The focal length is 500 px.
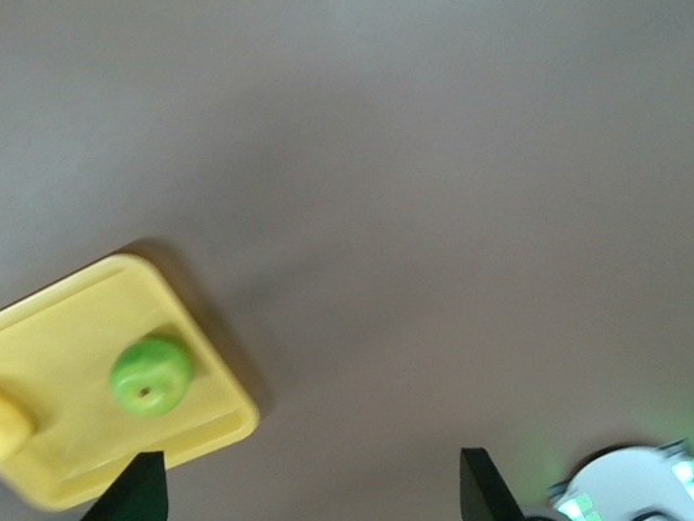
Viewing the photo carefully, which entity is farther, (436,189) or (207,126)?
(436,189)

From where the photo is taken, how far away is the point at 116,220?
1.656ft

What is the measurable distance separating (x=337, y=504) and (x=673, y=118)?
24.09 inches

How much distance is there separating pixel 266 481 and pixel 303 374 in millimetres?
187

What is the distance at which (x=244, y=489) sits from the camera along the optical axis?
2.183 ft

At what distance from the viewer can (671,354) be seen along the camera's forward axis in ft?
1.935

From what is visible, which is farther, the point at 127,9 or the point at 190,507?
the point at 190,507

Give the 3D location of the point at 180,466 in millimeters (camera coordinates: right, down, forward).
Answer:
(-219, 271, 645)

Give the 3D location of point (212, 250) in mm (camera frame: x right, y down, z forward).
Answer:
(-140, -10, 520)

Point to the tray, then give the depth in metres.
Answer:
[208,423], 0.609 metres

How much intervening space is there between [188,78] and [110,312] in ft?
0.869

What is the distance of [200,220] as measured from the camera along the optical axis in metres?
0.507

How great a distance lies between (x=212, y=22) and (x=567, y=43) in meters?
0.313

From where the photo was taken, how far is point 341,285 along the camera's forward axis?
1.776ft

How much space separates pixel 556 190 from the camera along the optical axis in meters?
0.504

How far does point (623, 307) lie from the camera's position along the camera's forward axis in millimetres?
560

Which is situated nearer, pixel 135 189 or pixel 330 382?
pixel 135 189

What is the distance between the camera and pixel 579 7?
0.437 meters
